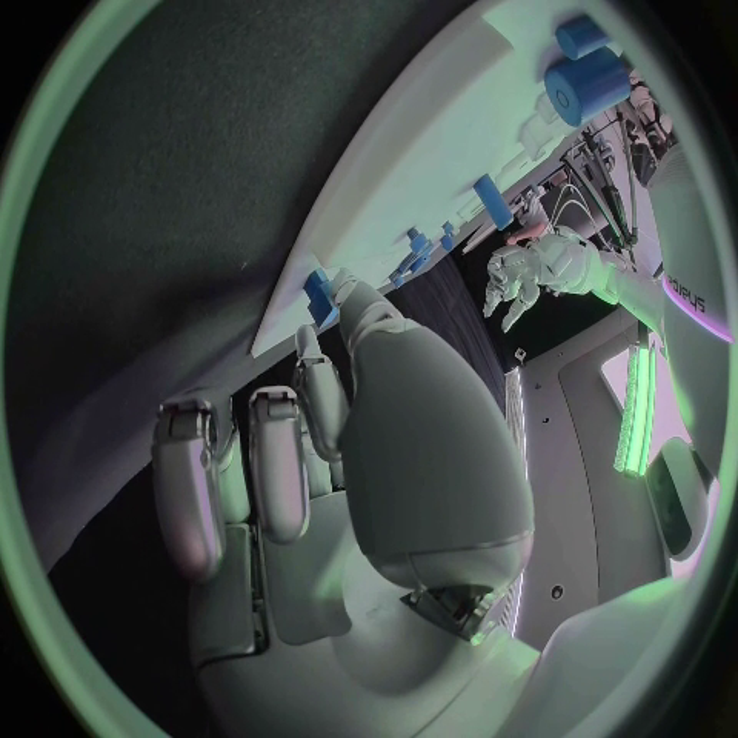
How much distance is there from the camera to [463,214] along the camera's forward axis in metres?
0.229

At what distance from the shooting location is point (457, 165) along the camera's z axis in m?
0.082

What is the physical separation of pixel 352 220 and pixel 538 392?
9.463ft

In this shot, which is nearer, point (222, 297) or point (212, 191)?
point (212, 191)

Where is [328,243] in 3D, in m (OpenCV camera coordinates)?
(-0.016, -0.045, 0.087)

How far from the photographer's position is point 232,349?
0.466 ft

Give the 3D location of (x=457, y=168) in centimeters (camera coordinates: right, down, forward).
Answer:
(5.1, -8.6, 8.5)

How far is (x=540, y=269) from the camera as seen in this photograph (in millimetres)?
315

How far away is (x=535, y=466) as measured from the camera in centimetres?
137.3

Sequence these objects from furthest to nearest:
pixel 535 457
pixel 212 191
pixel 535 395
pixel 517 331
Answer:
1. pixel 517 331
2. pixel 535 395
3. pixel 535 457
4. pixel 212 191

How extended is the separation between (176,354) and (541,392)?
2923 millimetres

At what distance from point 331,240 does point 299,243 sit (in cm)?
1.9

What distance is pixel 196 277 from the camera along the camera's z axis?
0.204 ft

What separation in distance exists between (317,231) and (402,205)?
0.044m

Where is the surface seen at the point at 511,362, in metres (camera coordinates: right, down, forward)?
(2.255, -0.081, 2.681)

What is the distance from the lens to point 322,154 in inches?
2.34

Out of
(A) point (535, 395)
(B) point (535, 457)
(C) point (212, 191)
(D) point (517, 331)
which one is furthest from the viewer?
(D) point (517, 331)

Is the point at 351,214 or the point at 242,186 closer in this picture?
the point at 242,186

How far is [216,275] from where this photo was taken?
0.071m

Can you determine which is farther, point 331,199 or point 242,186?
point 331,199

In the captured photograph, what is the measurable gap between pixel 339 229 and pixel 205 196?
0.178 feet

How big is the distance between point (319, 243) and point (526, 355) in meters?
3.521

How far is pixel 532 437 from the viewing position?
5.335 ft
